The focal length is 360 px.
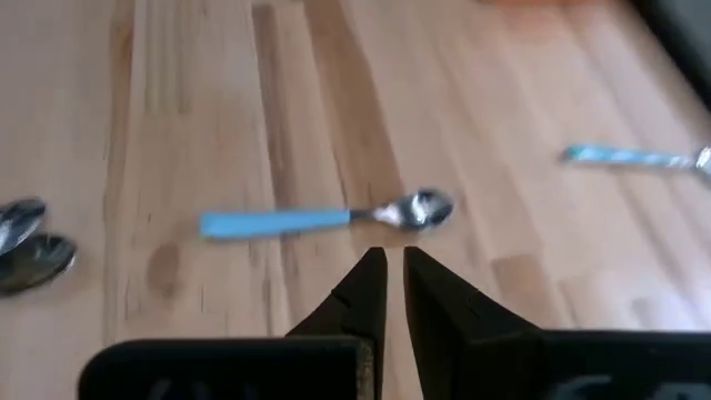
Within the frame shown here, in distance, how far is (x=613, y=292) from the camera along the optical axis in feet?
0.798

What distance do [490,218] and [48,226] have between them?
0.889ft

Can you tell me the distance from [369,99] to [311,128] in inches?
2.11

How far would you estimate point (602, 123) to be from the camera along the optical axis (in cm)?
31.1

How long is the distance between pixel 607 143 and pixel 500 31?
14.1cm

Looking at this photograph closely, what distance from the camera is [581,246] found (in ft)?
0.835

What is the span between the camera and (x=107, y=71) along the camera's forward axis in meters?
0.248

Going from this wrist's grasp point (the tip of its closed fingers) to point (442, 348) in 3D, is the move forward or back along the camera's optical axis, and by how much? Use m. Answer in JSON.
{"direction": "back", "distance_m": 0.041}

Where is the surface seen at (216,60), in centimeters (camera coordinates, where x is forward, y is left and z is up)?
(26.9, 11.0, 10.5)

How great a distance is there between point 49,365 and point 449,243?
226 mm

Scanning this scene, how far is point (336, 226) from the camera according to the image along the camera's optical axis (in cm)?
22.8

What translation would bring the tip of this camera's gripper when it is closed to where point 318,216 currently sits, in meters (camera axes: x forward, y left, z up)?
(0.115, 0.038, 0.009)

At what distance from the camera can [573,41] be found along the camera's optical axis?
353mm

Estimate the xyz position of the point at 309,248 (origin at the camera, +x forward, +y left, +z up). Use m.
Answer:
(0.220, 0.032, -0.029)

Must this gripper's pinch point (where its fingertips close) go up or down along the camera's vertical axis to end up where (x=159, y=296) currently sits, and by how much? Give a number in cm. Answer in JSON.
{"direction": "down", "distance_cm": 3.3}

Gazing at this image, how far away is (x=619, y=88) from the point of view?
33.5cm

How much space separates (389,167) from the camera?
0.255 m

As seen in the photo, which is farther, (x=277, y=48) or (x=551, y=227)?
(x=277, y=48)

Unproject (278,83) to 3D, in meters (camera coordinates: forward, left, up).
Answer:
(0.269, 0.063, 0.088)

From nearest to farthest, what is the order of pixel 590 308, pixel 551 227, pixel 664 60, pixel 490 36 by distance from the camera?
pixel 590 308, pixel 551 227, pixel 490 36, pixel 664 60

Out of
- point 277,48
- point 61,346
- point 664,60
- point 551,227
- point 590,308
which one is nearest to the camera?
point 61,346

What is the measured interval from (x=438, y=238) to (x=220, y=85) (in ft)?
0.619

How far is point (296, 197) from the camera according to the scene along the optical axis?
0.233 meters

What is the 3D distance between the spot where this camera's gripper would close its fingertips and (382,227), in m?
0.125

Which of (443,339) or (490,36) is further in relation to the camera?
(490,36)

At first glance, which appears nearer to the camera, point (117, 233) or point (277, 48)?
point (117, 233)

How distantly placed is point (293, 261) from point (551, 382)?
19.0 centimetres
